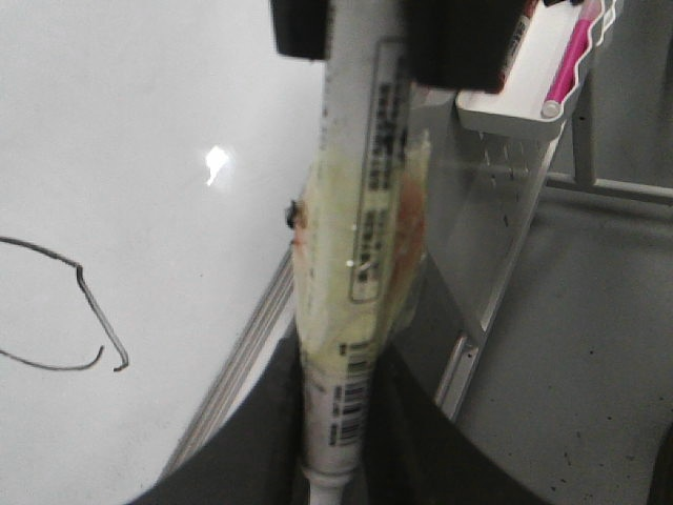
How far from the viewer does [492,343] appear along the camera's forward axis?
102.0 cm

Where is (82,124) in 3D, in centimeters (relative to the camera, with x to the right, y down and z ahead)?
(-9.9, -4.1, 20.2)

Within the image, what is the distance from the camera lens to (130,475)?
0.197 metres

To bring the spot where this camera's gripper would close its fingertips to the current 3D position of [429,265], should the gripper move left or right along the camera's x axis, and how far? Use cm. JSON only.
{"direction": "right", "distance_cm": 8.5}

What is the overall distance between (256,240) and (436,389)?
431 millimetres

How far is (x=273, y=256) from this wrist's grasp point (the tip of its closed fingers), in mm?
119

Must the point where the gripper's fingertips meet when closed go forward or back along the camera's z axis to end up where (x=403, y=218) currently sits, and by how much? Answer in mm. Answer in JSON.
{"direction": "back", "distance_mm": 18}

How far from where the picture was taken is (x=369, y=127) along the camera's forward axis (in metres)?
0.071

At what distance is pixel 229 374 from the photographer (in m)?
0.216

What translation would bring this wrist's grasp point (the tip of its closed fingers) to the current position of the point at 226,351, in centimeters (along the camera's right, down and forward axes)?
(-4.6, 1.7, 10.0)

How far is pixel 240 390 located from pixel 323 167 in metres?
0.165

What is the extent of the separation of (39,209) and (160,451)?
0.336 feet

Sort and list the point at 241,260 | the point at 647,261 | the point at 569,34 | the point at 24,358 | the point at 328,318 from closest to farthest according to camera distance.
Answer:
the point at 328,318 → the point at 24,358 → the point at 241,260 → the point at 569,34 → the point at 647,261

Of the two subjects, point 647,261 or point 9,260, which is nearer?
point 9,260

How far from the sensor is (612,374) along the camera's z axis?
93.1cm

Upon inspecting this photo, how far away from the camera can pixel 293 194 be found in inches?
9.32

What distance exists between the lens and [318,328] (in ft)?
0.281

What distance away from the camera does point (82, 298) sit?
197mm

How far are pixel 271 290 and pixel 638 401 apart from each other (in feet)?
2.976

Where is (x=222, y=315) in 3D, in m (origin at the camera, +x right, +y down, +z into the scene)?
(-0.048, 0.035, 0.217)

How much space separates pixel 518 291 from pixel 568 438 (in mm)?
278

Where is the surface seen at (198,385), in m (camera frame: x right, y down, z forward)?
(-0.056, 0.062, 0.211)

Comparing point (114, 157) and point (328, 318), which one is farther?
point (114, 157)

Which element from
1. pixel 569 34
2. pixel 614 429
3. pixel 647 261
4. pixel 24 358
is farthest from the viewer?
pixel 647 261

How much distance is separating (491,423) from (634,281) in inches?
15.07

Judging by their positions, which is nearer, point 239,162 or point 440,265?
point 239,162

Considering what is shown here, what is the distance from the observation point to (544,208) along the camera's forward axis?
1.115 metres
